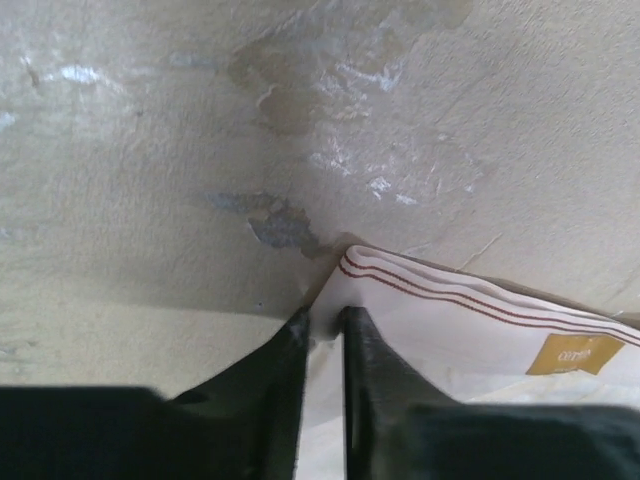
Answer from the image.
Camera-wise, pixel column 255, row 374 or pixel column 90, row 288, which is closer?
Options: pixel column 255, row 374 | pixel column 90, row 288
pixel column 255, row 374
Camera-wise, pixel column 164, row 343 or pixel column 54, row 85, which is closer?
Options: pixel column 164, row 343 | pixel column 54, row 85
pixel column 54, row 85
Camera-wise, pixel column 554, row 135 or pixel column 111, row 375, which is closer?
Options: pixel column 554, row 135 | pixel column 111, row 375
pixel column 554, row 135
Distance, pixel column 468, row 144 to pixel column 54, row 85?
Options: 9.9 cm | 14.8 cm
9.9 cm
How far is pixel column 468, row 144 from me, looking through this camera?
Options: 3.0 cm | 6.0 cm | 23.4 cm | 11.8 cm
11.8 cm
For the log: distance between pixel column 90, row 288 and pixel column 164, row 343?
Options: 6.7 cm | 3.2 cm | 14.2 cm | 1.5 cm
3.2 cm
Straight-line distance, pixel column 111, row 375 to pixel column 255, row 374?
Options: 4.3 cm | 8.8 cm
8.8 cm
